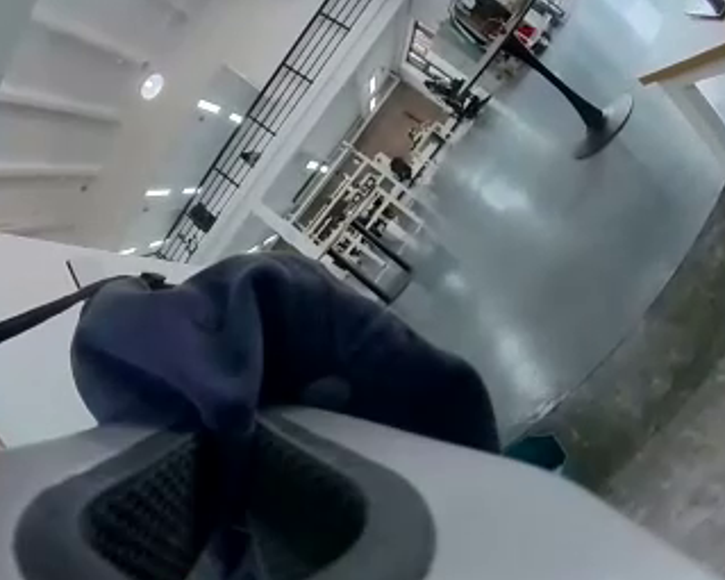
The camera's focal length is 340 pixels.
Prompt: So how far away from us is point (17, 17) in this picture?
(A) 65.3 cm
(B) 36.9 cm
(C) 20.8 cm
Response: A

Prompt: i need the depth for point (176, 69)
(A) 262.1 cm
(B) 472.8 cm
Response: B

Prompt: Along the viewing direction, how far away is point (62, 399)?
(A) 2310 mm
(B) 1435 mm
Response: B

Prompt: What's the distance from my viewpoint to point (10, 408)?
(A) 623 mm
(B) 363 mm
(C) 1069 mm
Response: C

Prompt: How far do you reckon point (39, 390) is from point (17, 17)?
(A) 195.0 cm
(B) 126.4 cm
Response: A

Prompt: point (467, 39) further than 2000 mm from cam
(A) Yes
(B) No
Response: A

